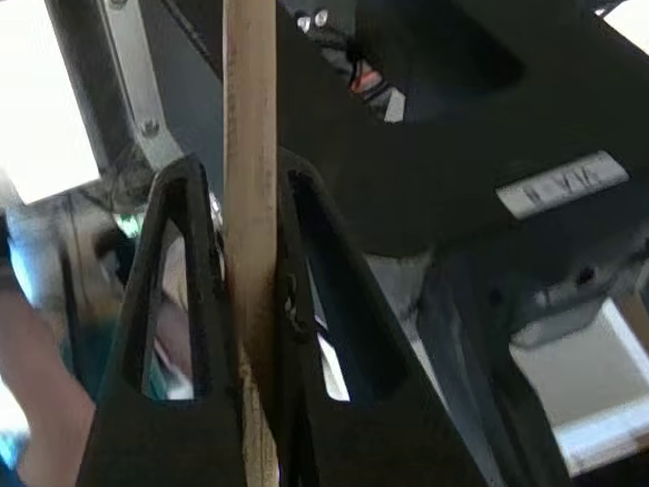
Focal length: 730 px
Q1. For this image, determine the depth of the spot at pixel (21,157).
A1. 403 millimeters

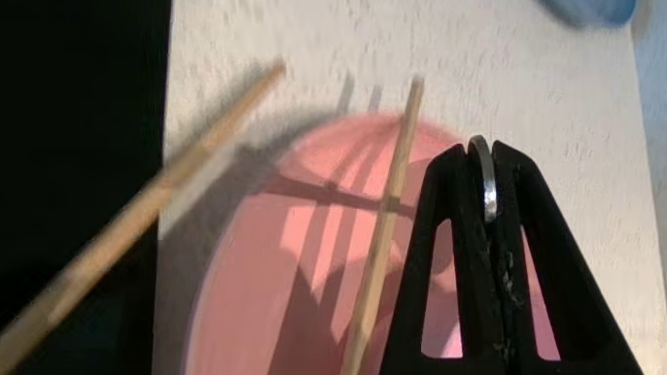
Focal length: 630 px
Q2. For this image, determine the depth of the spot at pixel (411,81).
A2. 281 millimeters

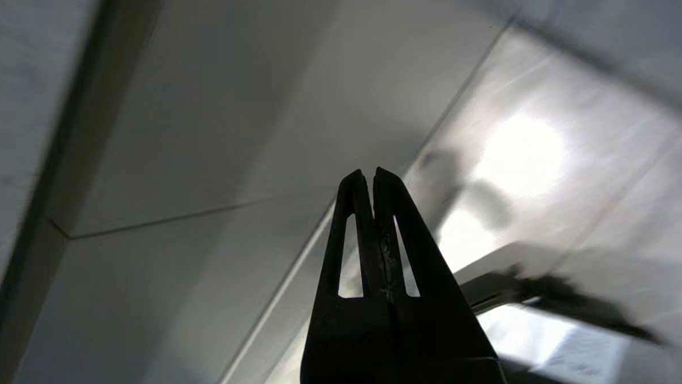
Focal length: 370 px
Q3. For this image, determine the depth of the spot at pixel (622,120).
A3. 753 millimeters

